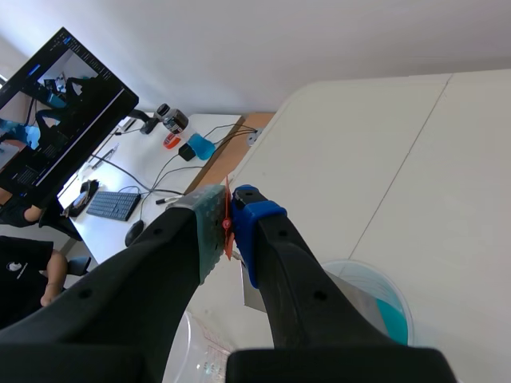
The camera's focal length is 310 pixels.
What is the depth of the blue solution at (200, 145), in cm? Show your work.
Real size ≈ 9.2 cm
Opposite edges: (191, 136), (211, 155)
Apparent size = √((211 - 191)² + (155 - 136)²) = 28 px
Distance = focal length · real size / apparent size = 310 · 9.2 / 28 = 101.9 cm
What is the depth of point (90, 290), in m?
0.064
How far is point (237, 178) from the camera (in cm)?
52.2
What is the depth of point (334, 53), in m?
0.664
